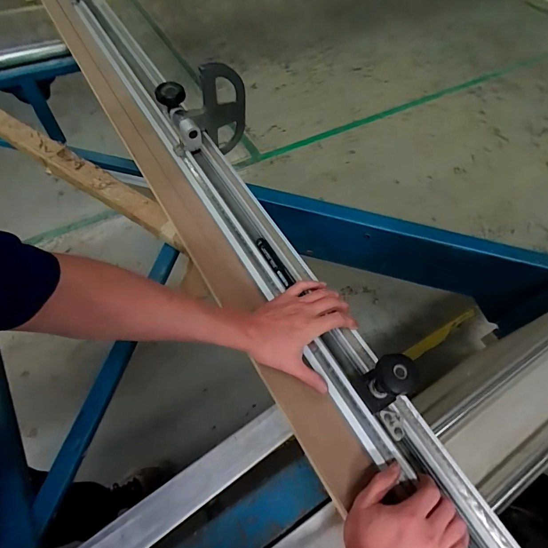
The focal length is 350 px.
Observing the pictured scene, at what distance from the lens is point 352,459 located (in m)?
0.453

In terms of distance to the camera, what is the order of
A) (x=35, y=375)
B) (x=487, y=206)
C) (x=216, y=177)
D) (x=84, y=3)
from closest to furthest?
(x=216, y=177) → (x=84, y=3) → (x=35, y=375) → (x=487, y=206)

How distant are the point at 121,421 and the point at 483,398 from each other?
1148 mm

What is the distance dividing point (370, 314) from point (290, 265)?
1199 millimetres

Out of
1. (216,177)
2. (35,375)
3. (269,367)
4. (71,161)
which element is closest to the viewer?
(269,367)

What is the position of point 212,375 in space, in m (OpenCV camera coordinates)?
(-0.240, 0.396, 1.371)

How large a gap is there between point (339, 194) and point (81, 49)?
1.432 meters

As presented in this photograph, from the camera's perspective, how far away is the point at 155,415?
1.292m

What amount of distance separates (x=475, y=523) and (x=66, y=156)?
37.84 inches

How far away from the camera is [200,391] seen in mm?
1351

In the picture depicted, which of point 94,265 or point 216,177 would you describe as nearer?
point 94,265

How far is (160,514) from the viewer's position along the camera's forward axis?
44.8cm

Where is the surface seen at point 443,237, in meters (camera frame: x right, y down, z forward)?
(0.535, -0.115, 1.108)

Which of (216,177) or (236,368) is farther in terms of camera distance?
(236,368)

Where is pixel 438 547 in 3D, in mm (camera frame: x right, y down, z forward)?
(173, 288, 370)

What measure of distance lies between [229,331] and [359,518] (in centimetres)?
25.9

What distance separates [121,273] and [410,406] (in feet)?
1.327

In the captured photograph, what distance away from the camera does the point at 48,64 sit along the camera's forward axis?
3.596 feet

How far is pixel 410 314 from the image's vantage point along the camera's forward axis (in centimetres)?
163.6

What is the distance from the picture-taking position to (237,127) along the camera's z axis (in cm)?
76.9

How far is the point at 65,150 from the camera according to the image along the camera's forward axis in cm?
79.6

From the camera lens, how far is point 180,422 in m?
1.298
